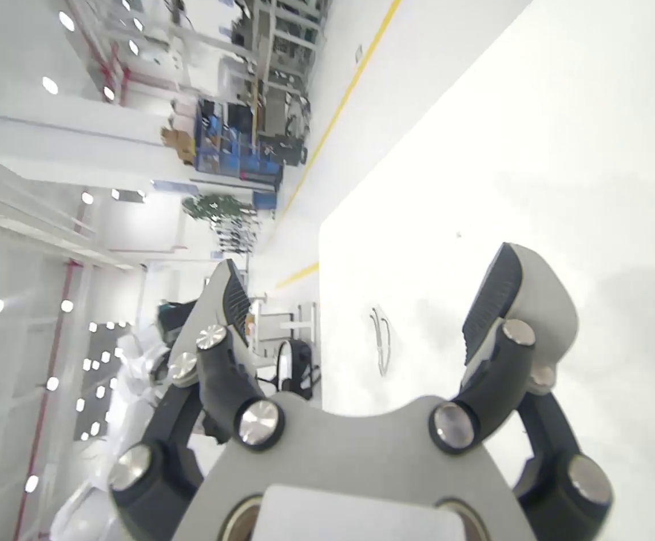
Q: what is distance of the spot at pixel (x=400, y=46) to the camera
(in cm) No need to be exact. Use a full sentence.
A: The depth of the spot at pixel (x=400, y=46) is 149 centimeters.
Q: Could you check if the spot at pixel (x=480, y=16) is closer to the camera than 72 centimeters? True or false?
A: false
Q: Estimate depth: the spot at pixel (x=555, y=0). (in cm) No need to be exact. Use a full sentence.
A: The depth of the spot at pixel (x=555, y=0) is 16 centimeters.
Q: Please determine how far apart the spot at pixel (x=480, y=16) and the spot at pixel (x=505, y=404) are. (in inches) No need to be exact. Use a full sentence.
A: The actual distance between the spot at pixel (x=480, y=16) and the spot at pixel (x=505, y=404) is close to 62 inches.
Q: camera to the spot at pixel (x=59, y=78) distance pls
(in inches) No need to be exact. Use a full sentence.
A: The spot at pixel (x=59, y=78) lies at roughly 183 inches from the camera.
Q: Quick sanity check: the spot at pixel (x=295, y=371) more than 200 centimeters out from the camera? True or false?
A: true
